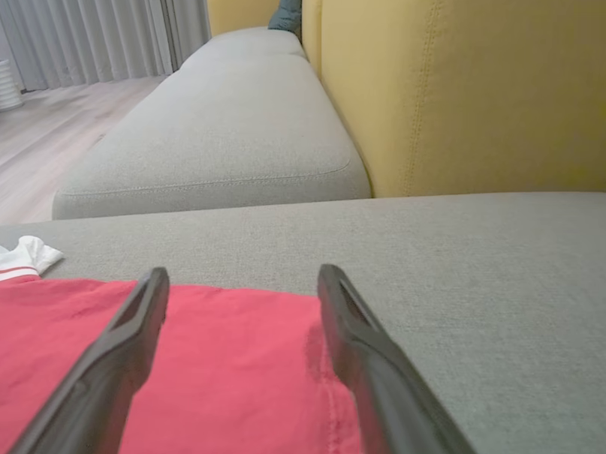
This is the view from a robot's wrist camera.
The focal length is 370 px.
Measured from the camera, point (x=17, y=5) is 120 in away.
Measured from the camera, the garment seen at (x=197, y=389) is 9 in away.
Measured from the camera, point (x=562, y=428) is 8 in away.
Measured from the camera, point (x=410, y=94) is 20 in away.
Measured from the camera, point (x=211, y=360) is 9 in away.
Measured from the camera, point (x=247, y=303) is 11 in away.
